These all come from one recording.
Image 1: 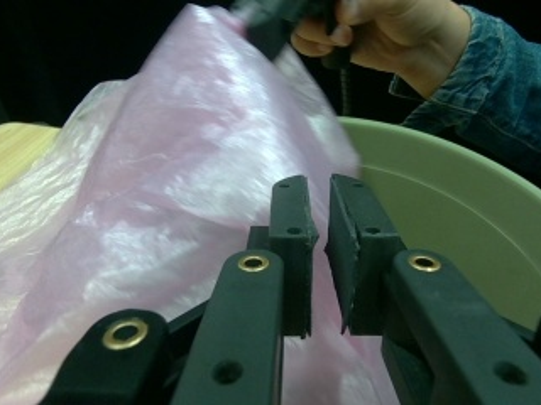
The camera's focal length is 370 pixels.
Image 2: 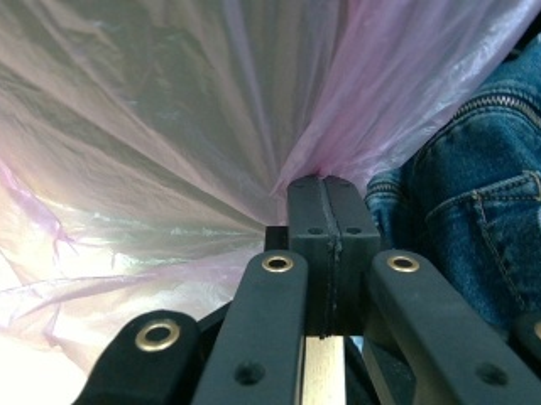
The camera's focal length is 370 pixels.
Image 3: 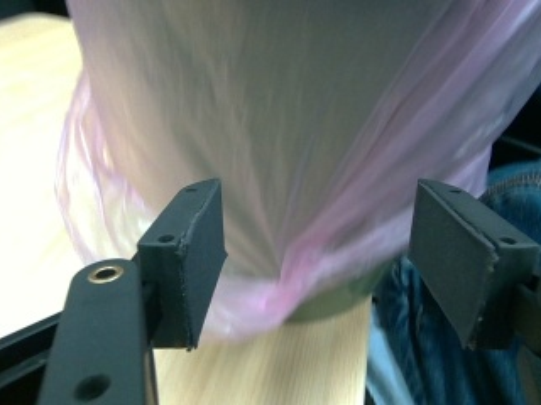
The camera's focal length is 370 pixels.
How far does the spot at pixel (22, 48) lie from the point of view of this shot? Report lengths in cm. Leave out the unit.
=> 51.7
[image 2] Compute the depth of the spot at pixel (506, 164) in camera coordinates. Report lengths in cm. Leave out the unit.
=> 17.5
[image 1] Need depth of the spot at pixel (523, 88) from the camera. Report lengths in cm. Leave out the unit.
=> 29.1
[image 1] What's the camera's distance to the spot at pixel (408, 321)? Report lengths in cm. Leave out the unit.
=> 6.3
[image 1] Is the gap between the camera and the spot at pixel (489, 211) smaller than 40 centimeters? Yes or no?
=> yes
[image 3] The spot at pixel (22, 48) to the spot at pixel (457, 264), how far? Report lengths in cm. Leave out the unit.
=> 62.3
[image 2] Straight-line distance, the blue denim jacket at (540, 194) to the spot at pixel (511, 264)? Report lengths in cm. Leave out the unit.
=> 3.7
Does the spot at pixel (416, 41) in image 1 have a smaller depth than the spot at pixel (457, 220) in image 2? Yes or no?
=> no
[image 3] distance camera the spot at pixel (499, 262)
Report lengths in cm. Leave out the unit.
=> 7.0
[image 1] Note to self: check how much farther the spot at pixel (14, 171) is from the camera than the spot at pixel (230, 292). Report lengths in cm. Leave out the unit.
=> 43.1
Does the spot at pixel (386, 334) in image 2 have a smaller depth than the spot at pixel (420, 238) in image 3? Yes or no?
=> yes
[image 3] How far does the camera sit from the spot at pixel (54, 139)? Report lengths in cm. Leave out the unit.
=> 35.4
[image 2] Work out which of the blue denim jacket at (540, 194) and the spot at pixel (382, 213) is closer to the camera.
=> blue denim jacket at (540, 194)
